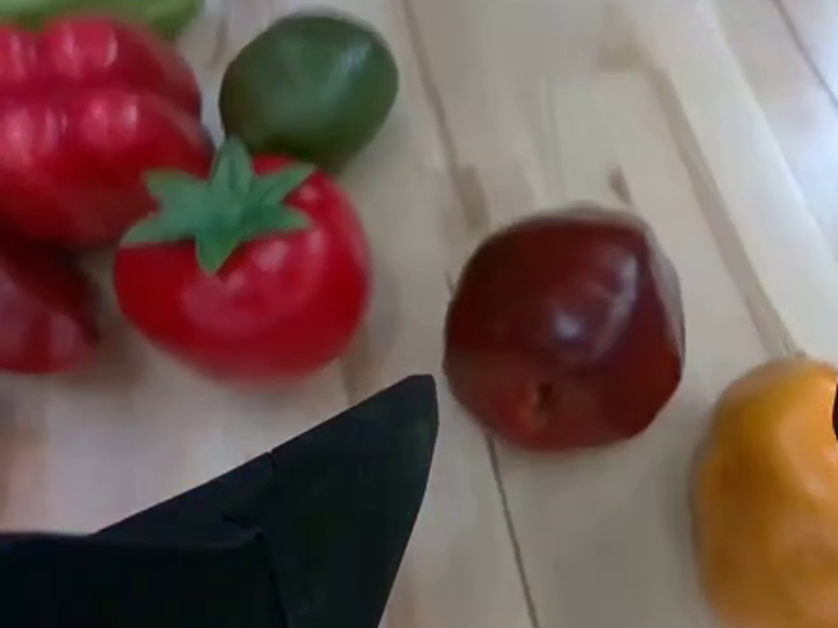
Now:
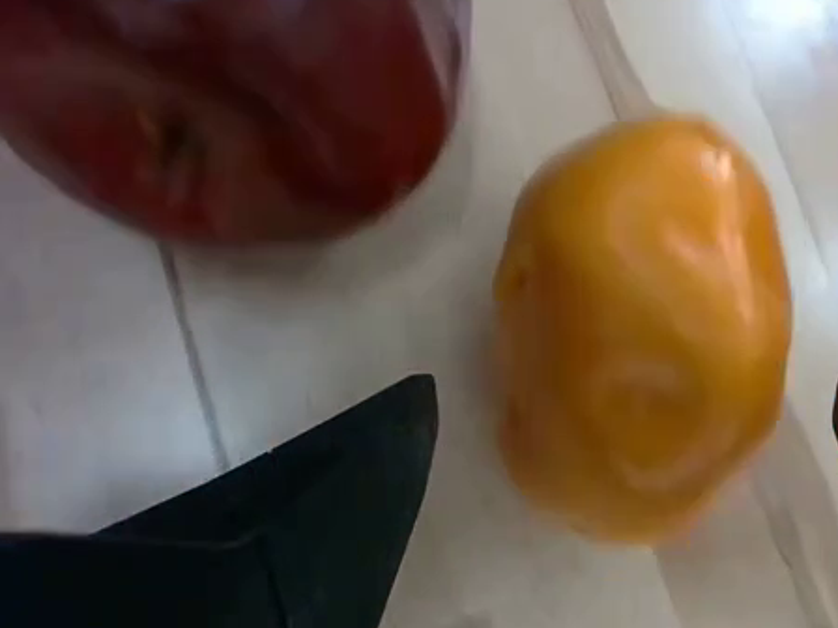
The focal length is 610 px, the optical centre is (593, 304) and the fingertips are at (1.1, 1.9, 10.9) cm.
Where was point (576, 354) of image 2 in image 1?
[768, 521]
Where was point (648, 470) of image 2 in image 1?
[817, 603]
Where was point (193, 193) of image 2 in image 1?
[547, 425]
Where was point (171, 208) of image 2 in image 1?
[531, 432]
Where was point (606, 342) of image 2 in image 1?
[787, 515]
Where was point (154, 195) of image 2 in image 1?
[524, 425]
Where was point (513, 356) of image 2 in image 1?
[719, 520]
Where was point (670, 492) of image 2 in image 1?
[832, 621]
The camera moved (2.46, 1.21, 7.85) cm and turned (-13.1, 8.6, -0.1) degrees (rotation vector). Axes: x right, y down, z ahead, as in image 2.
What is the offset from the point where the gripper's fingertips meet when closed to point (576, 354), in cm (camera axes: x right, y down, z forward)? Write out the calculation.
In image 1: (768, 521)
Lens distortion: small
Without the rotation = (768, 521) rotated by (13.1, -8.6, 0.1) degrees = (665, 369)
Disparity in x = 665 - 576 = 89 px
Pixels from centre = 665 - 593 = 72 px
Depth = (focal length × move right - pixels from centre × move ahead) / disparity = (610 × 2.46 - 72 × 7.85) / 89 = (1500.6 - 565.2) / 89 = 935.4 / 89 = 10.5 cm
Right of the camera = (x - centre x) × depth / focal length = (576 - 593) × 10.5 / 610 = -0.3 cm
Down from the camera = (y - centre y) × depth / focal length = (354 - 304) × 10.5 / 610 = 0.9 cm
Offset = (right, down, depth) - fingertips = (-0.3, 0.9, 10.5) - (1.1, 1.9, 10.9) = (-1.4, -1.0, -0.4) cm
Would the fingertips close on that exact spot? maybe
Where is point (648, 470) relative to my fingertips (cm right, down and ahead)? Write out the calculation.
In image 1: (817, 603)
Lens distortion: small
Without the rotation = (817, 603) rotated by (13.1, -8.6, 0.1) degrees = (704, 437)
Disparity in x = 704 - 648 = 56 px
Pixels from centre = 704 - 593 = 111 px
Depth = (focal length × move right - pixels from centre × move ahead) / disparity = (610 × 2.46 - 111 × 7.85) / 56 = (1500.6 - 871.35) / 56 = 629.25 / 56 = 11.2 cm
Right of the camera = (x - centre x) × depth / focal length = (648 - 593) × 11.2 / 610 = 1.0 cm
Down from the camera = (y - centre y) × depth / focal length = (470 - 304) × 11.2 / 610 = 3.0 cm
Offset = (right, down, depth) - fingertips = (1.0, 3.0, 11.2) - (1.1, 1.9, 10.9) = (-0.1, 1.1, 0.3) cm
Would the fingertips close on that exact spot? maybe
